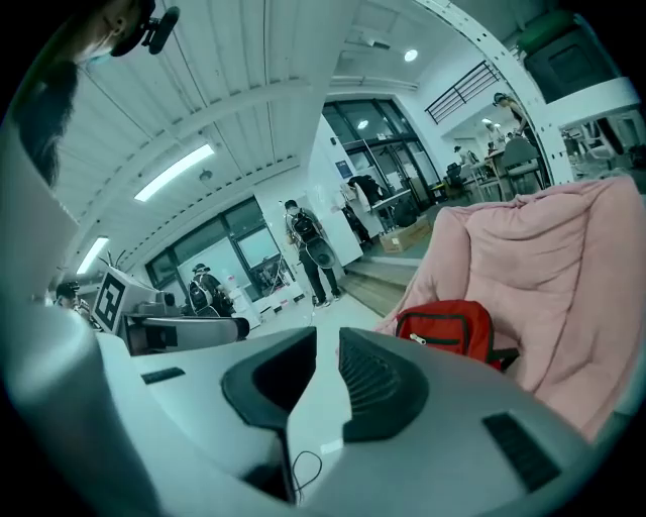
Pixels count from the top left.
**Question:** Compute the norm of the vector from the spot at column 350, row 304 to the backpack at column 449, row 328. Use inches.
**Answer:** It comes to 69.1 inches.

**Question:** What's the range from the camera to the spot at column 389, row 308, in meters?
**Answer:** Somewhere near 1.376 meters.

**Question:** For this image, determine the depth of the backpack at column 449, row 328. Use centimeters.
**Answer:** The camera is 31.2 centimeters from the backpack at column 449, row 328.

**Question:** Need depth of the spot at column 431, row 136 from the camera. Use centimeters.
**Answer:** Roughly 378.3 centimeters.

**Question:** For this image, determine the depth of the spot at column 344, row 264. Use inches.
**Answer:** Approximately 115.4 inches.

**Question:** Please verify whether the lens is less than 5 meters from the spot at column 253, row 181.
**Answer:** Yes.

